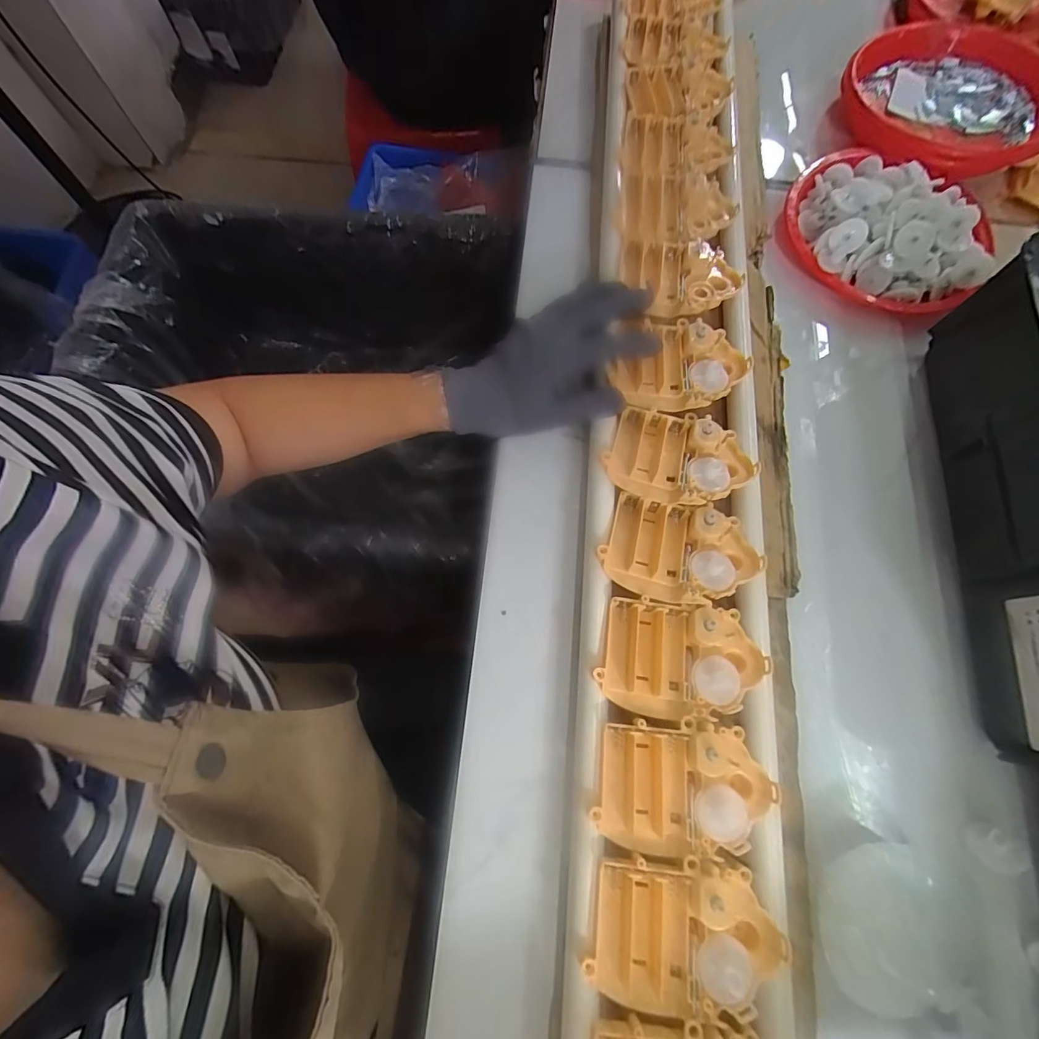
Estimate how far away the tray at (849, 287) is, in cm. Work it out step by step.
Edges: (780, 234), (992, 234)
True size ≈ 19.0 cm
Size in pixels = 992 - 780 = 212 px
Focal length ≈ 470 px
Depth = focal length × true size / size in pixels = 470 × 19.0 / 212 = 42.1 cm
